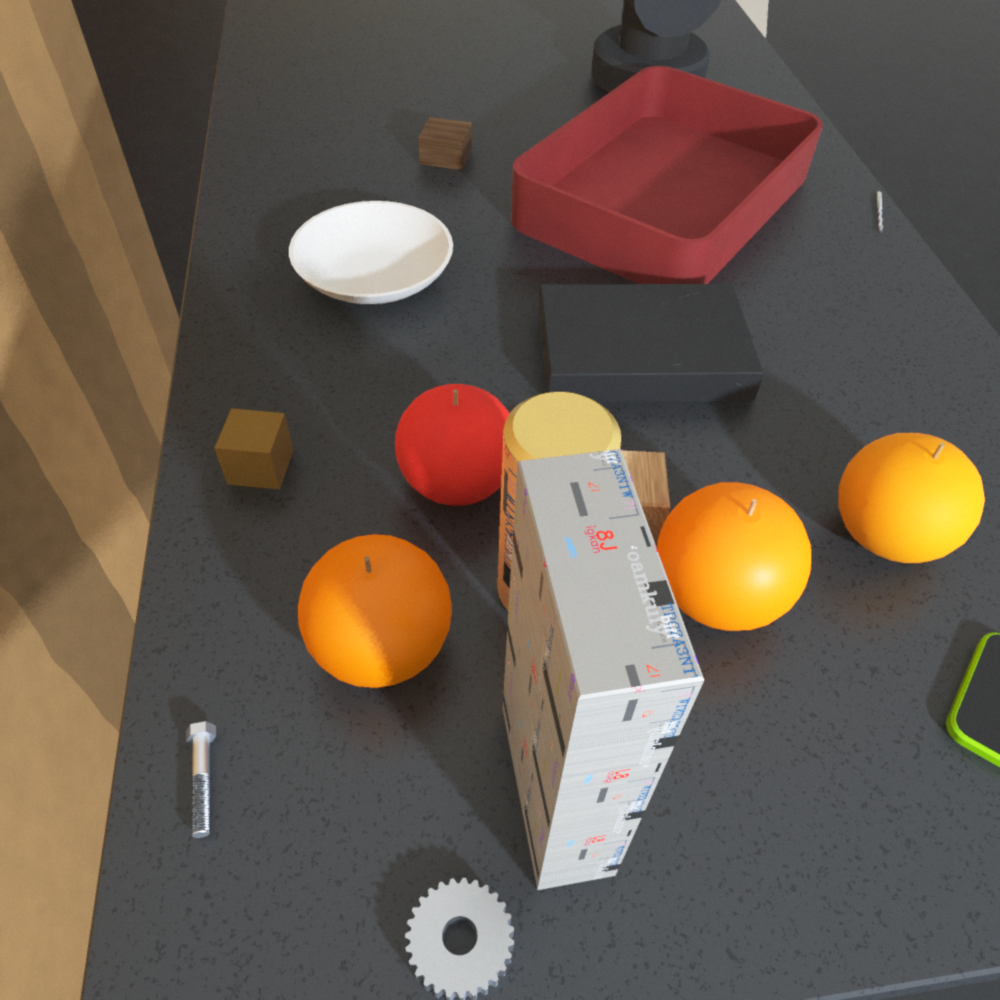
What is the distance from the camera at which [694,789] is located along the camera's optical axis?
0.411 m

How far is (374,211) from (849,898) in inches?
22.56

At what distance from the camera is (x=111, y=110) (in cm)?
272.7

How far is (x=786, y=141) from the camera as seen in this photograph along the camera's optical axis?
0.770 m

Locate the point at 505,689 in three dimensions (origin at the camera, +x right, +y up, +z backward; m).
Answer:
(0.003, -0.092, -0.410)

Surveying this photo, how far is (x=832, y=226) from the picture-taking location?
0.721m

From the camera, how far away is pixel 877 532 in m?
0.468

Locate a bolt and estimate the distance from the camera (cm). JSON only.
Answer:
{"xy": [200, 775], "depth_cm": 40.0}

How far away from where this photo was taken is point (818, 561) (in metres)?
0.499

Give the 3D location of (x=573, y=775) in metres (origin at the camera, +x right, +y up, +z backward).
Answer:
(0.024, -0.090, -0.275)

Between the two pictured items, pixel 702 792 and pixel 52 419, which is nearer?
pixel 702 792

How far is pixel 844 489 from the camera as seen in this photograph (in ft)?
1.591

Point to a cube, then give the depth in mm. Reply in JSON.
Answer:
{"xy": [254, 448], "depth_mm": 500}

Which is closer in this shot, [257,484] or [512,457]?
[512,457]

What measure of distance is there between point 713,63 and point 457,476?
68.4cm

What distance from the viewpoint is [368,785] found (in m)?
0.409

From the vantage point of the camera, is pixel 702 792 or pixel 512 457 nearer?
pixel 512 457

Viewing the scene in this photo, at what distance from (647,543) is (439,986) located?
0.214 m

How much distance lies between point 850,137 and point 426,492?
2786mm
